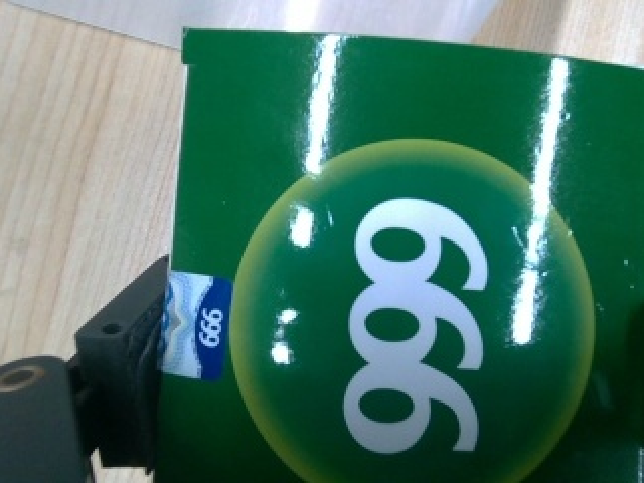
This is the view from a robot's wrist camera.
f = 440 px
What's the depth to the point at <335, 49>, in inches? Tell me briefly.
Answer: The range from the camera to the point at <335, 49> is 2.8 in.
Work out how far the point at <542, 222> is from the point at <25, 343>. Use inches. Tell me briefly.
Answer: Going straight from the point at <542, 222> to the point at <25, 343> covers 6.3 in.
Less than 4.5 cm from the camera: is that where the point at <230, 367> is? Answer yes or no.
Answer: no
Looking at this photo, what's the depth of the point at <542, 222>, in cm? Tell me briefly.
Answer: The distance between the lens and the point at <542, 222> is 6.9 cm.
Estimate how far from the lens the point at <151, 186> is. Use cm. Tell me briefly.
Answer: In this image, the depth of the point at <151, 186> is roughly 14.9 cm.
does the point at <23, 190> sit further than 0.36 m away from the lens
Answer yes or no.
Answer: no
